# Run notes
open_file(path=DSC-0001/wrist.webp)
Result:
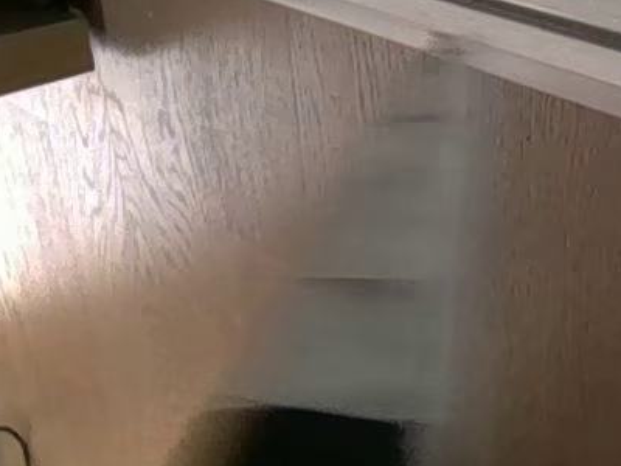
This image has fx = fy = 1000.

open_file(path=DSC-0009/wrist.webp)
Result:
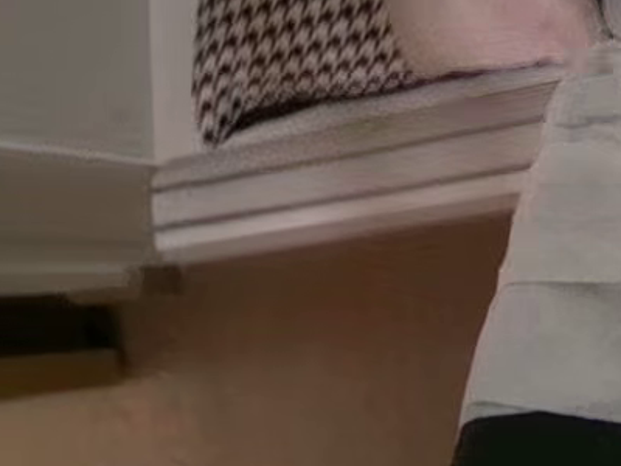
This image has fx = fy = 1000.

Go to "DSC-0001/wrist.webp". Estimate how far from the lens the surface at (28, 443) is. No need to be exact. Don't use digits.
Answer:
one hundred forty-five centimetres
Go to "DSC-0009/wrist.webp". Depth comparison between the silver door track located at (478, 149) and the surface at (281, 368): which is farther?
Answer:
the surface at (281, 368)
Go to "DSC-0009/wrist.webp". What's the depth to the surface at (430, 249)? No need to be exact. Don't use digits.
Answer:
one hundred one centimetres
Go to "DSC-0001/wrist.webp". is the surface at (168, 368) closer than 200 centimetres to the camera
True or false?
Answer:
true
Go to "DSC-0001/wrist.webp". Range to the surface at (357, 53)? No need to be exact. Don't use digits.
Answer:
fifty-six centimetres
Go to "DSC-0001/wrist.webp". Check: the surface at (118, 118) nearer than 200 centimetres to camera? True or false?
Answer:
true
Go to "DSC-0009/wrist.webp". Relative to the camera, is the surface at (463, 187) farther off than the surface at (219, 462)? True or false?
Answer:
false
